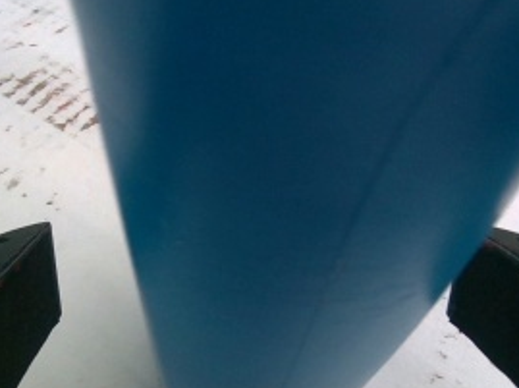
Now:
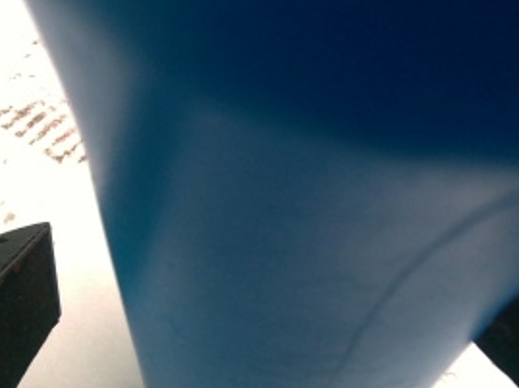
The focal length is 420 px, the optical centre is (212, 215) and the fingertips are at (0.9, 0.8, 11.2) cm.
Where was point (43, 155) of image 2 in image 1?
[45, 123]
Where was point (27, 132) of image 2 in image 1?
[30, 100]
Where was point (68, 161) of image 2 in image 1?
[70, 128]
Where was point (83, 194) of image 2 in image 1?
[88, 161]
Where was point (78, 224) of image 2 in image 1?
[80, 187]
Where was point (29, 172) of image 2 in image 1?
[32, 140]
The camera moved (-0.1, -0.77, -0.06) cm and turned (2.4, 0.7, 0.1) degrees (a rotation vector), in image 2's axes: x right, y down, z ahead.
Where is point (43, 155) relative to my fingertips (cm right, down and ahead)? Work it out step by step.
Same point in image 1: (45, 123)
Lens distortion: small
Without the rotation = (45, 123) rotated by (-2.4, -0.7, -0.1) degrees = (40, 141)
Parallax in y = 141 - 155 = -14 px
Pixels from centre = 141 - 215 = -74 px
Depth = (focal length × move down - pixels from centre × move ahead) / parallax = (420 × (-0.77) - (-74) × (-0.06)) / (-14) = (-323.4 - 4.44) / (-14) = -327.84 / (-14) = 23.4 cm
Right of the camera = (x - centre x) × depth / focal length = (43 - 212) × 23.4 / 420 = -9.4 cm
Down from the camera = (y - centre y) × depth / focal length = (155 - 215) × 23.4 / 420 = -3.3 cm
Offset = (right, down, depth) - fingertips = (-9.4, -3.3, 23.4) - (0.9, 0.8, 11.2) = (-10.3, -4.1, 12.2) cm
Between the fingers? no
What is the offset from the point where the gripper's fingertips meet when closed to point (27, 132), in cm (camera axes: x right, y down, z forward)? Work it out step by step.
Same point in image 1: (30, 100)
Lens distortion: small
Without the rotation = (30, 100) rotated by (-2.4, -0.7, -0.1) degrees = (26, 118)
Parallax in y = 118 - 132 = -14 px
Pixels from centre = 118 - 215 = -97 px
Depth = (focal length × move down - pixels from centre × move ahead) / parallax = (420 × (-0.77) - (-97) × (-0.06)) / (-14) = (-323.4 - 5.82) / (-14) = -329.22 / (-14) = 23.5 cm
Right of the camera = (x - centre x) × depth / focal length = (27 - 212) × 23.5 / 420 = -10.4 cm
Down from the camera = (y - centre y) × depth / focal length = (132 - 215) × 23.5 / 420 = -4.6 cm
Offset = (right, down, depth) - fingertips = (-10.4, -4.6, 23.5) - (0.9, 0.8, 11.2) = (-11.3, -5.4, 12.3) cm
Between the fingers? no
